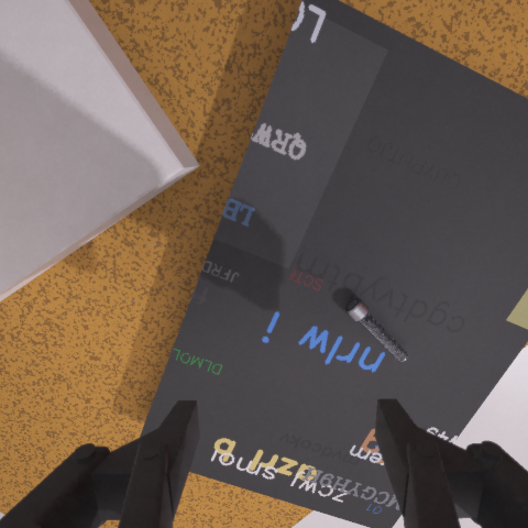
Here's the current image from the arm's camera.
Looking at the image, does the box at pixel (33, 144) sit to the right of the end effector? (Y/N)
N
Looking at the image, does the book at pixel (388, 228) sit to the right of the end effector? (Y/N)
Y
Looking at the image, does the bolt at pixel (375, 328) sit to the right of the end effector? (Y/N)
Y
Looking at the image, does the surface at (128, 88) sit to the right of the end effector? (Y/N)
N
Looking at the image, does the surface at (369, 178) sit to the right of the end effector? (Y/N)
Y
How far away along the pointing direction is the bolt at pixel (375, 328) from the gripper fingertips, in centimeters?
About 3.3 centimeters
